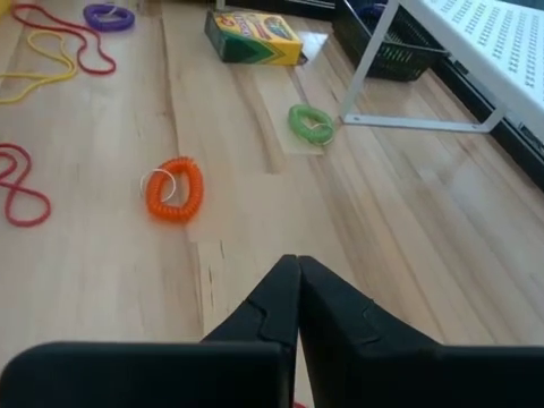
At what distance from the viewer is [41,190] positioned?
0.798 ft

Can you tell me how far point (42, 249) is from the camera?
217mm

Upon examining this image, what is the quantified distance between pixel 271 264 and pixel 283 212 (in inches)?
1.95

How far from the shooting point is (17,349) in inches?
7.10

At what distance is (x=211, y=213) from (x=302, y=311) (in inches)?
7.45

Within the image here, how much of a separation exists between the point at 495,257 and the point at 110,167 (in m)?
0.323

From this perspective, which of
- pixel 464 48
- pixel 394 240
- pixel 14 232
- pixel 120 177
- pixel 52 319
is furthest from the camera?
pixel 394 240

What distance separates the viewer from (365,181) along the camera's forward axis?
0.337 meters

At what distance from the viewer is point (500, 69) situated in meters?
0.220

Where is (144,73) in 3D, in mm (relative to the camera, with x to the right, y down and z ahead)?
(-126, -129, 360)

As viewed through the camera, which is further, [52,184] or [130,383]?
[52,184]

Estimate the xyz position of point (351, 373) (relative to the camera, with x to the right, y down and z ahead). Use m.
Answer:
(0.013, 0.027, 0.058)

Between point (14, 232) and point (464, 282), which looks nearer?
point (14, 232)

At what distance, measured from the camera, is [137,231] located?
0.794ft

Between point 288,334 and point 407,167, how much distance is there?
0.339 m

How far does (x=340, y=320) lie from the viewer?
0.219 feet

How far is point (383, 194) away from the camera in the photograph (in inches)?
13.04
